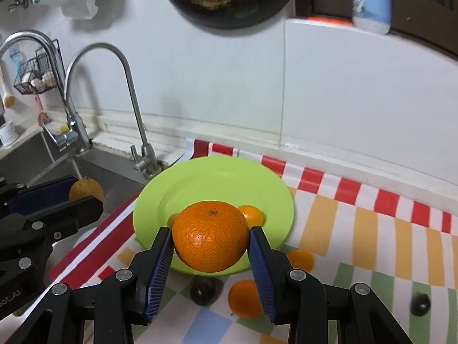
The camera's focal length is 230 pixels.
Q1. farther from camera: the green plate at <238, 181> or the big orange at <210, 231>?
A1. The green plate.

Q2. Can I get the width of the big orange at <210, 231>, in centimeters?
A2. 3.9 centimeters.

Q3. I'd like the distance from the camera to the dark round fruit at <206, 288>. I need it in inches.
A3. 7.9 inches.

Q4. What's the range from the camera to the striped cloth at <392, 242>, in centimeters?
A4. 22.3 centimeters.

